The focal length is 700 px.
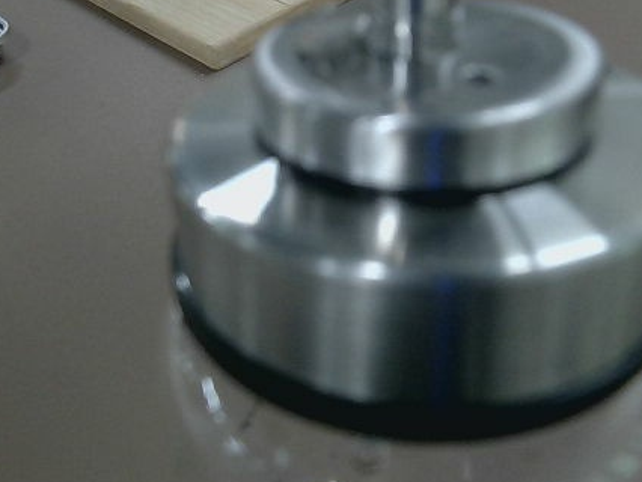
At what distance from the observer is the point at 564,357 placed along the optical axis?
0.25m

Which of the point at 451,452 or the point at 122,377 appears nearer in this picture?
the point at 451,452

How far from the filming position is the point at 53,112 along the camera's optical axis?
0.41m

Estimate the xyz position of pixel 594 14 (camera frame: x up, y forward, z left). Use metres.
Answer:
(0.139, 0.417, -0.167)

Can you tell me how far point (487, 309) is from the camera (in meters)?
0.23

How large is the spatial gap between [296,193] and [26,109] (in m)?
0.25

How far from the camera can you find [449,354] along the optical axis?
0.23 m

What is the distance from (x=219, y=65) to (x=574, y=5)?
226mm

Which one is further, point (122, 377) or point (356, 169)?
point (122, 377)

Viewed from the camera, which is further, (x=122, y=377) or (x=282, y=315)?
(x=122, y=377)

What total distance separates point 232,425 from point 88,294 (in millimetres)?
96

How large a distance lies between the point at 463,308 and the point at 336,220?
0.05m

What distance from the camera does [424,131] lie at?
9.36 inches

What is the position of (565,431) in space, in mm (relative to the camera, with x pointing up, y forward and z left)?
(-65, 239, -83)

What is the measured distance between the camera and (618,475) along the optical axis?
0.731 feet

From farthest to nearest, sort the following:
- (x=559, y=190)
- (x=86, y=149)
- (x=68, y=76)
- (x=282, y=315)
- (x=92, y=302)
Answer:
(x=68, y=76) > (x=86, y=149) > (x=92, y=302) > (x=559, y=190) > (x=282, y=315)

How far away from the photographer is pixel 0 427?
0.26 meters

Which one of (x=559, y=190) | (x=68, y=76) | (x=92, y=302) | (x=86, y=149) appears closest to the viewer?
(x=559, y=190)

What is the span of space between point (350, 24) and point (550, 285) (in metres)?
0.13

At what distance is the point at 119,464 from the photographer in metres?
0.24

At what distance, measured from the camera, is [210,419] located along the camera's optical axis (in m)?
0.25

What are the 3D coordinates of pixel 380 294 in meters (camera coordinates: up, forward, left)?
(-0.016, 0.216, -0.018)

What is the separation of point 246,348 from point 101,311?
3.38 inches
